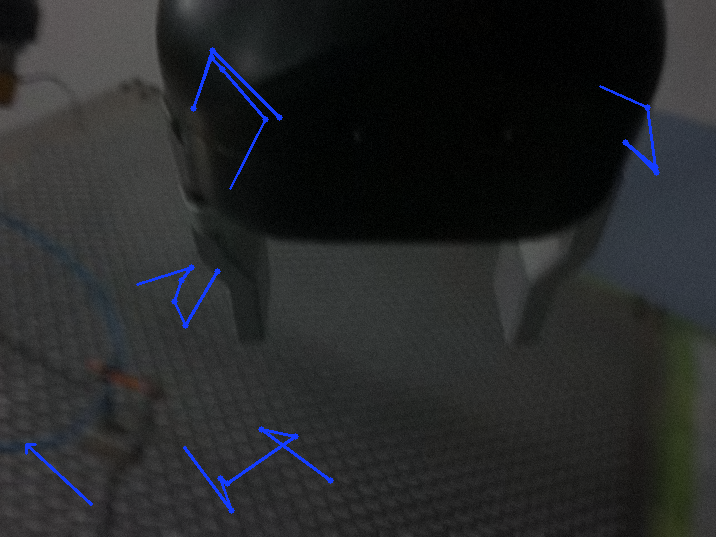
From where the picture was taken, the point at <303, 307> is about 27 inches away.
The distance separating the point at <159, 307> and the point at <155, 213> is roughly 6 inches.
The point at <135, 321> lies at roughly 24 inches from the camera.
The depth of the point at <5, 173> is 29 inches.
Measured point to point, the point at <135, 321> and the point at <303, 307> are 7 inches apart.
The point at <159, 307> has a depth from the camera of 25 inches.
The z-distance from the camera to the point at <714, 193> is 46 inches.
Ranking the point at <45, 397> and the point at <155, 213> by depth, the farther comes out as the point at <155, 213>.
